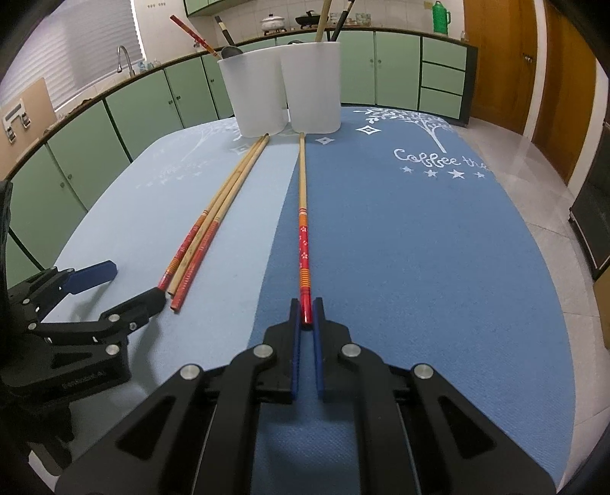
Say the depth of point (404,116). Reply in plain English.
From where the picture was taken, point (404,116) is about 301 millimeters away.
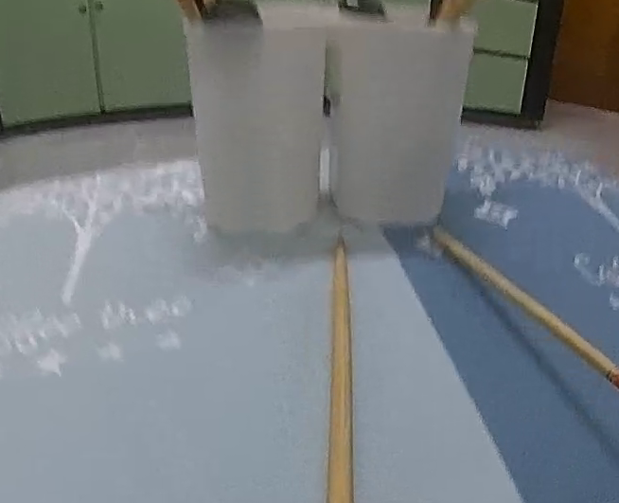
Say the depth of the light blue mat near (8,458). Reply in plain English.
From where the picture was taken, the light blue mat near (8,458) is about 195 millimeters away.
